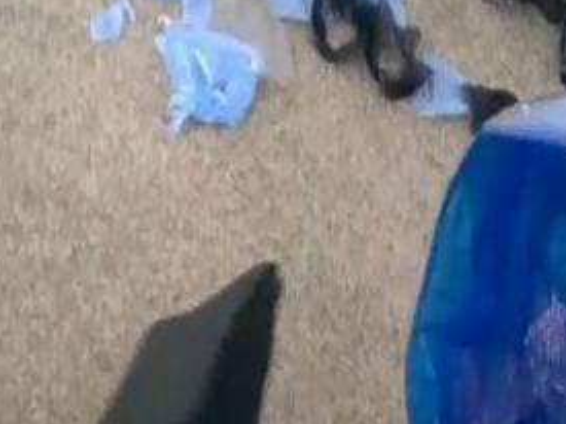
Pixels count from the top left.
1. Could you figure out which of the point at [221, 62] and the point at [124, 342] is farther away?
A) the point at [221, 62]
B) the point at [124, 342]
A
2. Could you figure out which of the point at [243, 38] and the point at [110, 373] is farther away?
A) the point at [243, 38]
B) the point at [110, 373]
A
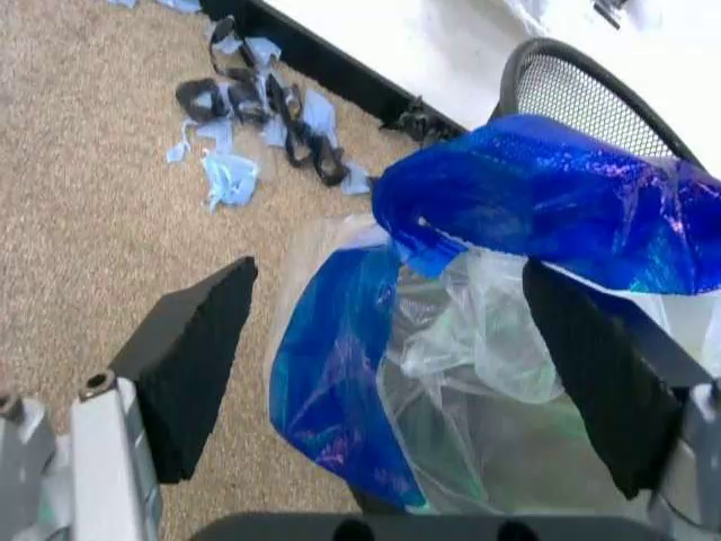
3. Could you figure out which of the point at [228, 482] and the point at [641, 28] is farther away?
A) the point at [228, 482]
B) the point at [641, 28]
B
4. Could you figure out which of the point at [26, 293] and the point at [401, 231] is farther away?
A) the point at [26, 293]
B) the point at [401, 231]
A
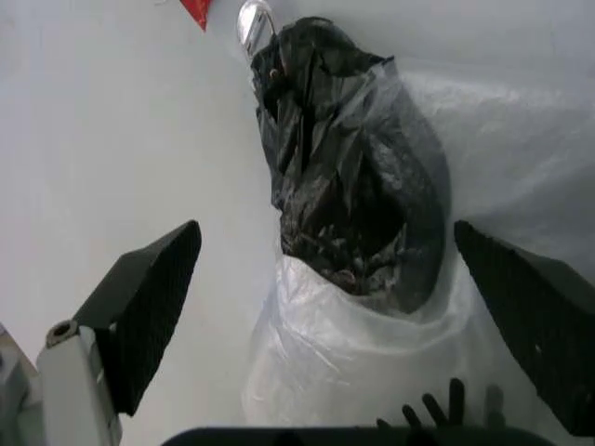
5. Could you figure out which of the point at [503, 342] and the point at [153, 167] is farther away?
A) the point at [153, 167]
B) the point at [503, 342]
A
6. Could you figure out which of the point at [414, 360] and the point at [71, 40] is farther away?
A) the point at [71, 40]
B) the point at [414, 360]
A
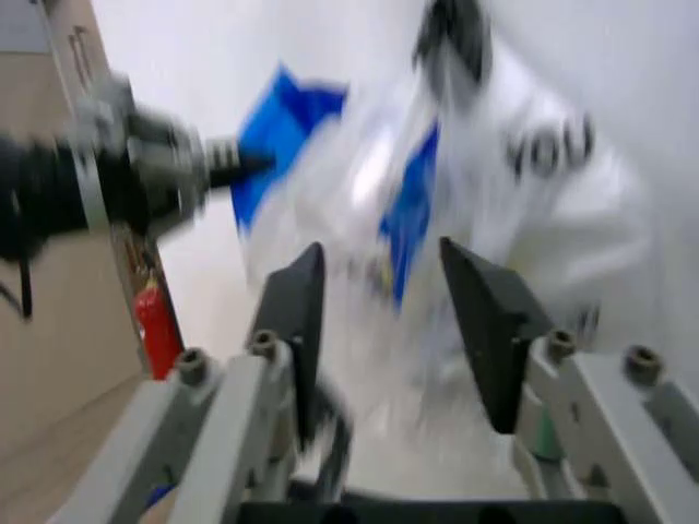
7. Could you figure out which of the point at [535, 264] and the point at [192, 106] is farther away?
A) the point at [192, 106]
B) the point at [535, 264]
A
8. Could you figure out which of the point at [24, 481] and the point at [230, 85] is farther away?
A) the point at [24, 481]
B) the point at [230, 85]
A
